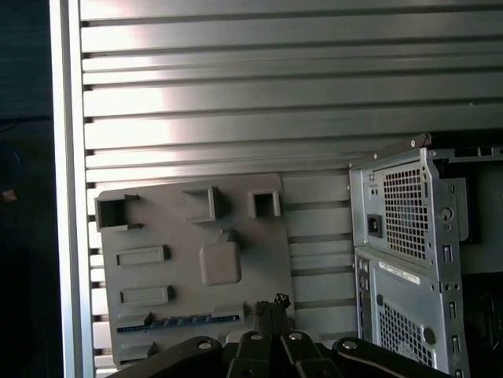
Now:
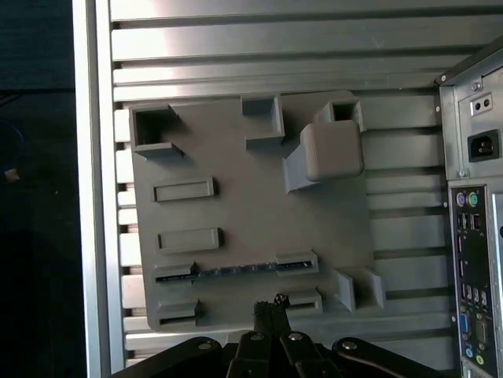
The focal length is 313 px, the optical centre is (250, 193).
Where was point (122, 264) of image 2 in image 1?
[93, 313]
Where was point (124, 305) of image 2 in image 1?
[95, 346]
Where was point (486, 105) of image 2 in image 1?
[376, 194]
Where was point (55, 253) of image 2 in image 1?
[50, 269]
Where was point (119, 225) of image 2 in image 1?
[90, 282]
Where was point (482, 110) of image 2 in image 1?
[374, 196]
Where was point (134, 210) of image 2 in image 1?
[102, 270]
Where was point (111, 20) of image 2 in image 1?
[84, 116]
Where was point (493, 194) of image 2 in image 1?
[374, 269]
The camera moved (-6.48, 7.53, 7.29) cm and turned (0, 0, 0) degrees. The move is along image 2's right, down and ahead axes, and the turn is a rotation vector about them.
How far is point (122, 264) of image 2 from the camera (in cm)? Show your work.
Same point in image 1: (93, 313)
Lens distortion: small
Without the rotation = (93, 313) rotated by (0, 0, 0) degrees = (93, 313)
Parallax in y = 313 - 264 = 49 px
Pixels from centre = 313 - 193 = 120 px
Depth = (focal length · move down - pixels from centre · move ahead) / parallax = (313 · 7.53 - 120 · 7.29) / 49 = (2356.89 - 874.8) / 49 = 1482.09 / 49 = 30.2 cm
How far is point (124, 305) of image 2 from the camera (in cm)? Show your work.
Same point in image 1: (95, 346)
Lens distortion: small
Without the rotation = (95, 346) rotated by (0, 0, 0) degrees = (95, 346)
Parallax in y = 346 - 305 = 41 px
Pixels from centre = 346 - 193 = 153 px
Depth = (focal length · move down - pixels from centre · move ahead) / parallax = (313 · 7.53 - 153 · 7.29) / 41 = (2356.89 - 1115.37) / 41 = 1241.52 / 41 = 30.3 cm
